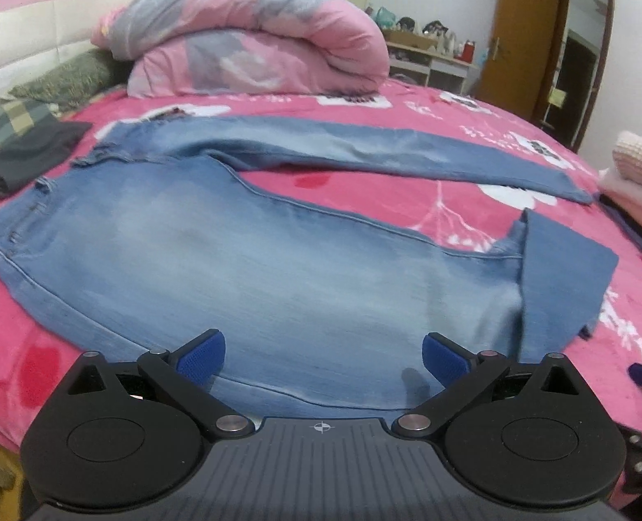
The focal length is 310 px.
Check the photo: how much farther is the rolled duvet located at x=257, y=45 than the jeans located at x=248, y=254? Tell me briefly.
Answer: 0.355 metres, approximately.
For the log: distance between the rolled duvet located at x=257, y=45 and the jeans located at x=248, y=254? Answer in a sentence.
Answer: I'd say 0.608 metres.
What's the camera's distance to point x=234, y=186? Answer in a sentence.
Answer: The camera is 0.261 metres from point x=234, y=186.
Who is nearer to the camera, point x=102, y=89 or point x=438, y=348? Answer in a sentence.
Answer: Point x=438, y=348 is closer.
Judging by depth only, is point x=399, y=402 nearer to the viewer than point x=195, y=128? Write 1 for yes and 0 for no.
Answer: 1
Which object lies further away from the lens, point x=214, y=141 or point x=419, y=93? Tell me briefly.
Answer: Looks like point x=419, y=93.
